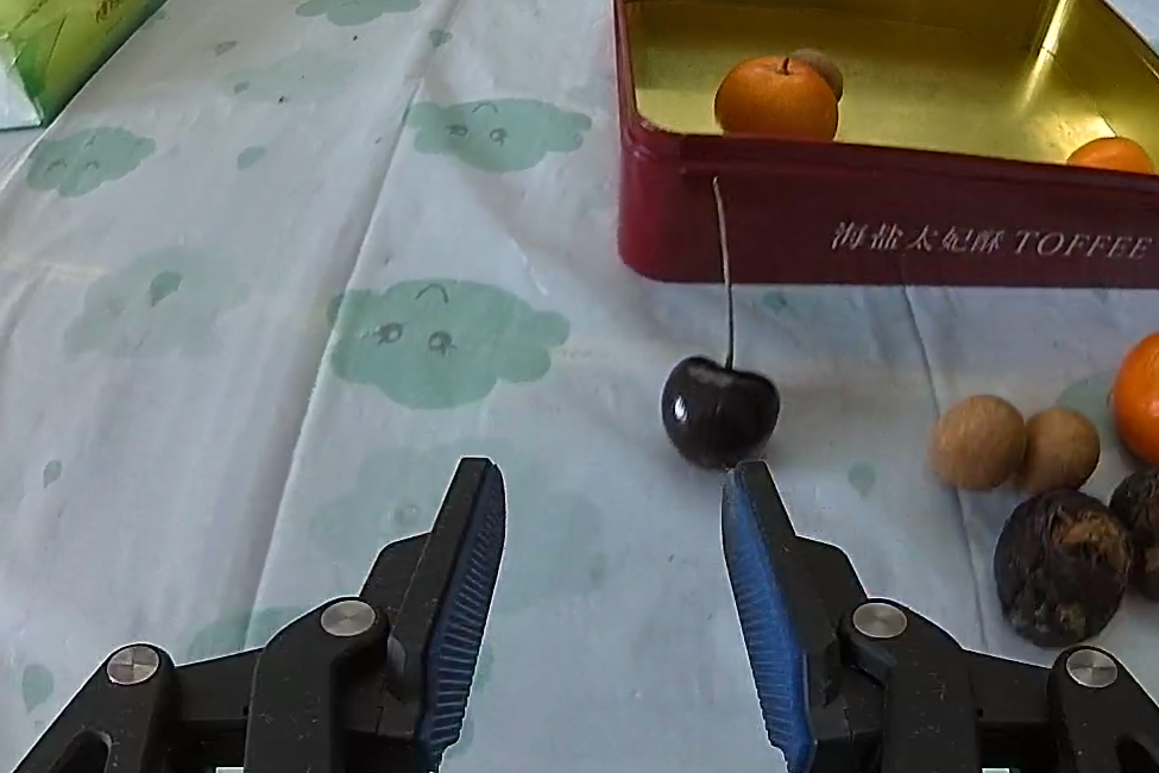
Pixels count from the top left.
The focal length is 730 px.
in the picture, is the red toffee tin @ 926,226 down or up relative to the green tissue box @ 51,13?
down
In the photo, is the dark cherry right or left of the green tissue box @ 51,13?
right
What camera-frame translation would place the dark cherry @ 717,413 exactly where the red toffee tin @ 926,226 is (left/right, up/down, forward/back)?
right: 66 mm, up: 46 mm, forward: 33 mm
